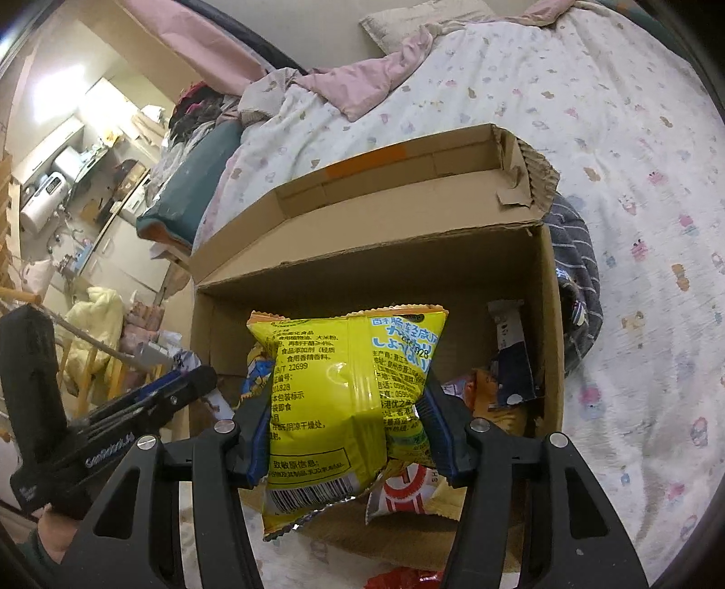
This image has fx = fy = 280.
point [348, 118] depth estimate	566 mm
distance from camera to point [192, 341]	231 mm
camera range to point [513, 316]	170 mm
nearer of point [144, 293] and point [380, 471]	Point [380, 471]
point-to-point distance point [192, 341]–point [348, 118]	598 mm
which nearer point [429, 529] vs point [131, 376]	Point [429, 529]
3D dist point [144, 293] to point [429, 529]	2672 mm
